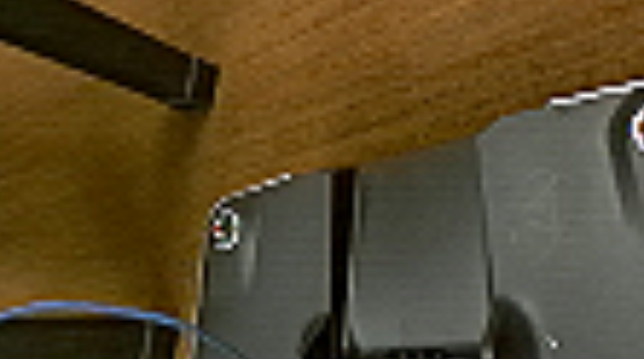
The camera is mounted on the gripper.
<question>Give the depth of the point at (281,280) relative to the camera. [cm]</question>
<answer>65.4 centimetres</answer>
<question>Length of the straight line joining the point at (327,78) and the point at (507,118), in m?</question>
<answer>0.389 metres</answer>
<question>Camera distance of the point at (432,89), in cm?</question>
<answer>72.4 centimetres</answer>
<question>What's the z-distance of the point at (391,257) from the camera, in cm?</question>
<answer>60.9 centimetres</answer>
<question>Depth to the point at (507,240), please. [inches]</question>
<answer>19.1 inches</answer>
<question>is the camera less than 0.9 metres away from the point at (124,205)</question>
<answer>no</answer>
